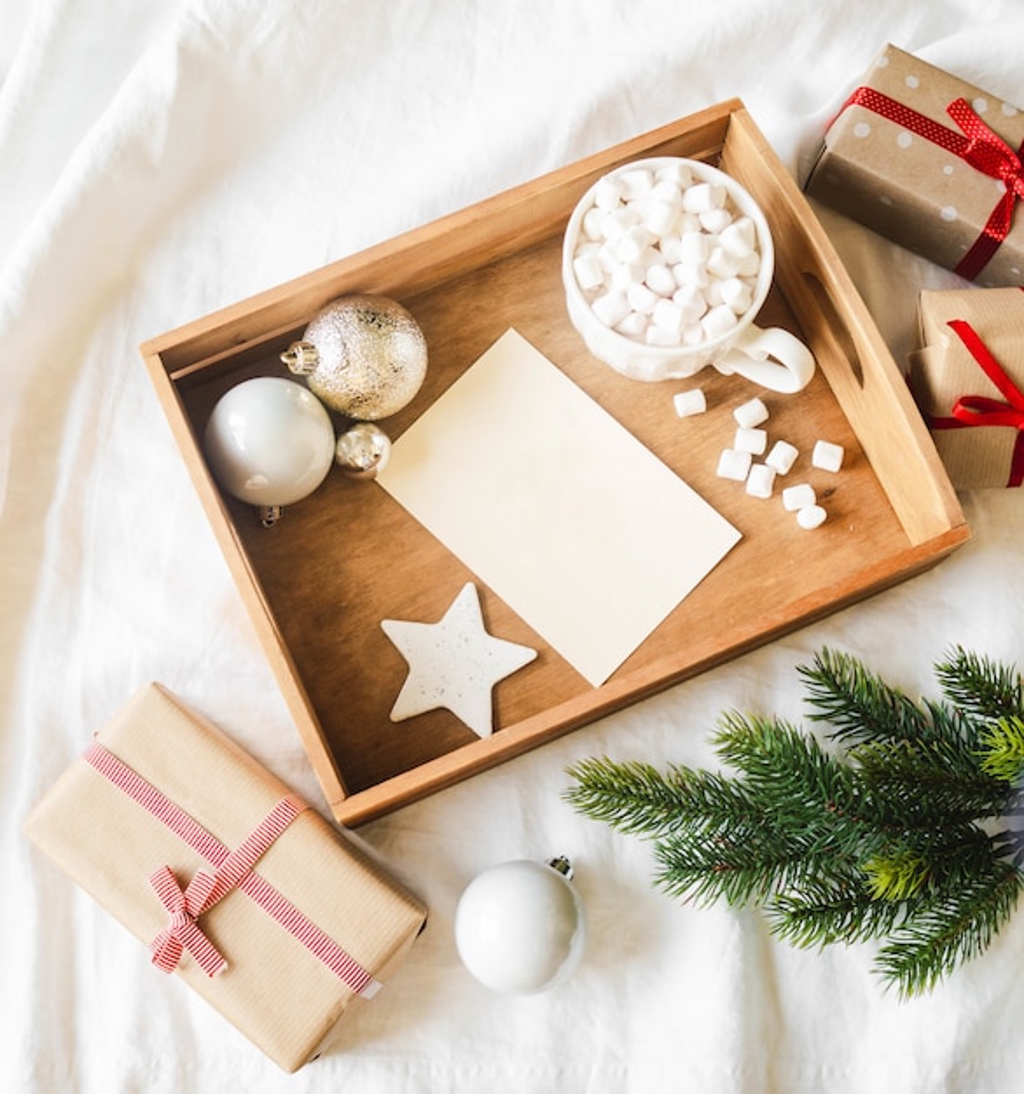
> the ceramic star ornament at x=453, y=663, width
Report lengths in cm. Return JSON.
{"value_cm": 7.1}
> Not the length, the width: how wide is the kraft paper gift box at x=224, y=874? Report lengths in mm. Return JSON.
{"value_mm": 103}
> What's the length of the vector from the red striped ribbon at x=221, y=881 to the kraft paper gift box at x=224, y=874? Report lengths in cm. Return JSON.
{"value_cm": 0.4}
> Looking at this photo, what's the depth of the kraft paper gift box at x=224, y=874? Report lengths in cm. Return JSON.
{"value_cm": 80.4}
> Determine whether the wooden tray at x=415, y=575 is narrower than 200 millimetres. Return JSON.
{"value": false}
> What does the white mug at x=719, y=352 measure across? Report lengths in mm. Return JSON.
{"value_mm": 98}
